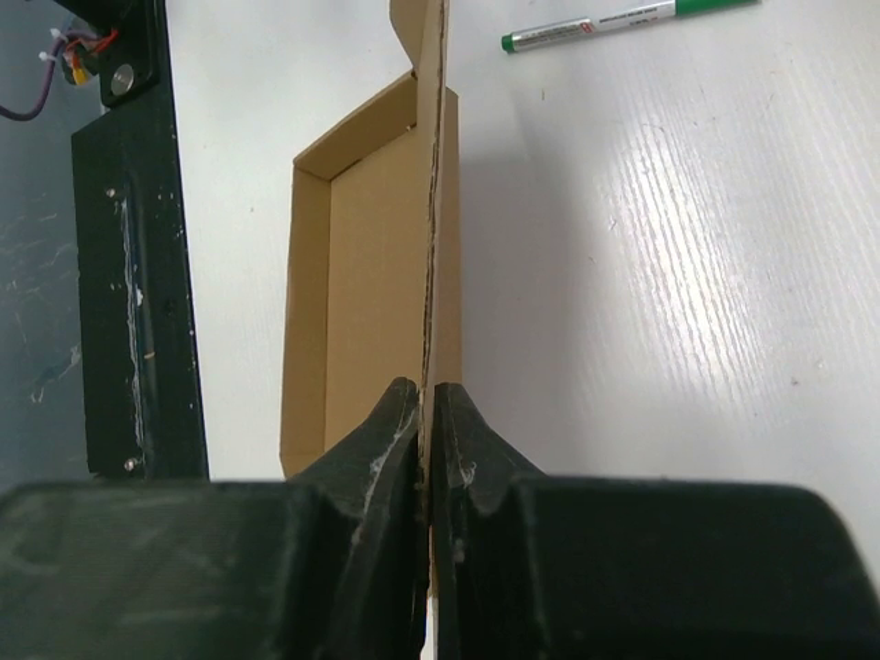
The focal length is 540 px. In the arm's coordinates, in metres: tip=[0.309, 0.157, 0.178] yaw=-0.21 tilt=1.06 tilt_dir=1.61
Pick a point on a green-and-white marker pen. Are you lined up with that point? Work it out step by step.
Green-and-white marker pen: at (623, 21)
Spot straight below the gripper: (552, 397)
Error right in the image ≈ 0.048 m
Error up in the image ≈ 0.213 m
Image right, in the arm's axes = (cos(yaw), sin(yaw)) = (cos(-0.21), sin(-0.21)) = (0.978, -0.208)
Image up, in the arm's axes = (-sin(yaw), cos(yaw)) = (0.208, 0.978)
Move = error right * image right + error up * image up = 0.048 * (0.978, -0.208) + 0.213 * (0.208, 0.978) = (0.091, 0.198) m
New position = tip + move = (0.309, 0.157) + (0.091, 0.198) = (0.400, 0.355) m
Distance to move = sqrt(0.091^2 + 0.198^2) = 0.218 m
Lined up (within 0.02 m)? 0.218 >= 0.02, so no
